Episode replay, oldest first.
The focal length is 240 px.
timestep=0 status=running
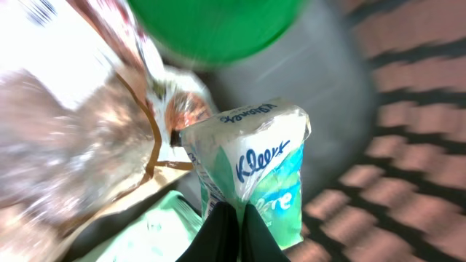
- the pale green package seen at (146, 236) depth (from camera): 0.151 meters
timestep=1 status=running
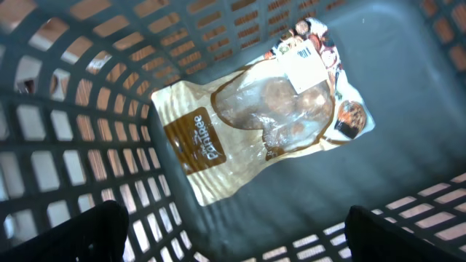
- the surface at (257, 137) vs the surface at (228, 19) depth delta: 0.042 meters
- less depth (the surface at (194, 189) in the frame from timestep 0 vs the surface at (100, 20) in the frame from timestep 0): the surface at (100, 20) in the frame from timestep 0
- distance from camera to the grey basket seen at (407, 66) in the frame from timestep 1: 0.282 meters
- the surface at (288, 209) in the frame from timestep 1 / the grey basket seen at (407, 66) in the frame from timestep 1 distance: 0.225 meters
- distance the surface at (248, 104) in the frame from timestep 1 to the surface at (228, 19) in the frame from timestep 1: 0.095 meters
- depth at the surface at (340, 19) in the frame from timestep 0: 0.157 meters
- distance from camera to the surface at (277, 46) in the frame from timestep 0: 0.157 meters
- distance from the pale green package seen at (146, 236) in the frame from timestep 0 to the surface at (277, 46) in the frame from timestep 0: 0.151 meters
